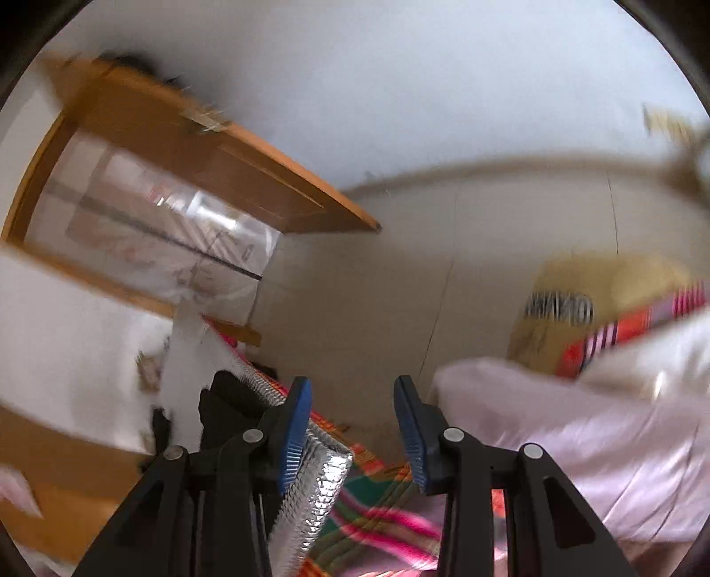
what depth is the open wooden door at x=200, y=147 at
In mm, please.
898 mm.

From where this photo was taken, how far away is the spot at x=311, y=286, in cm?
155.4 cm.

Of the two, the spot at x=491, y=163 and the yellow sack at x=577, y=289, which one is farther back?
The spot at x=491, y=163.

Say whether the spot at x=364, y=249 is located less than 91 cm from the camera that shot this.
No.

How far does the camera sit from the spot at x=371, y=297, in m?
1.197 m.

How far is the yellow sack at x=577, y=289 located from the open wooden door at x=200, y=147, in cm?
134.1 cm.

